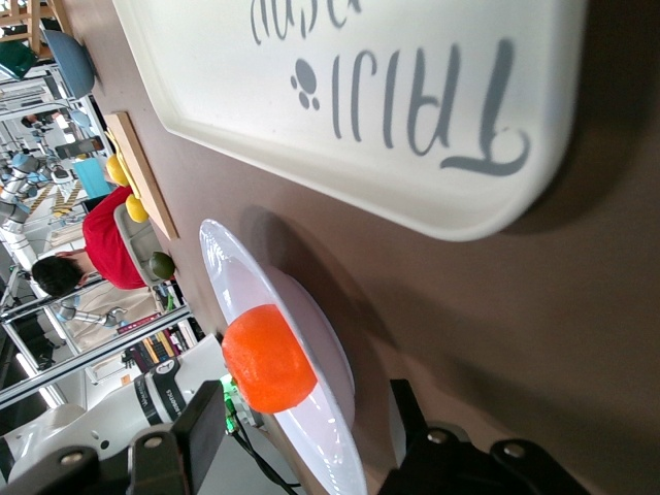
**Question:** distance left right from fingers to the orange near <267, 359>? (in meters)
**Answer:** Around 0.026 m left.

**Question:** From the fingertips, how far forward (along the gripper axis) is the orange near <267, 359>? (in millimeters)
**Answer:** Roughly 67 mm ahead of the tips.

